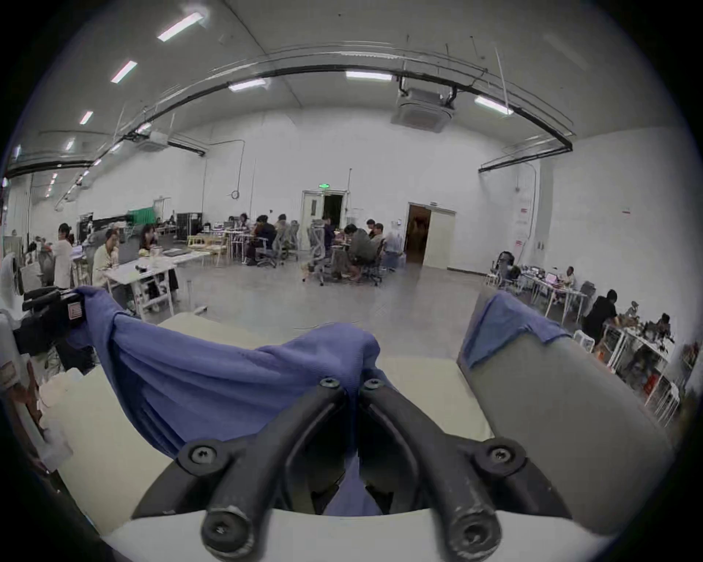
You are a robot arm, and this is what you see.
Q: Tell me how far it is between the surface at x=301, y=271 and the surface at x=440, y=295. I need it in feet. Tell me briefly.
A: About 10.1 ft.
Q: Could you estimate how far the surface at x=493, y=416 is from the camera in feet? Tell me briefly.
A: 2.0 ft from the camera.
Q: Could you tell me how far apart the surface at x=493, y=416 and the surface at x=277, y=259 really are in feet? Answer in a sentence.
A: That's roughly 16.4 ft.
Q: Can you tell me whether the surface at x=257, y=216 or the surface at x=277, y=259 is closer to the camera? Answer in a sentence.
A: That would be the surface at x=277, y=259.
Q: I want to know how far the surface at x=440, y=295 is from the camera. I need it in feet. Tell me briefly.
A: Depth: 13.6 ft.
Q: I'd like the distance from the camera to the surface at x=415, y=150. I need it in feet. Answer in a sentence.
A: I'd say 18.9 ft.
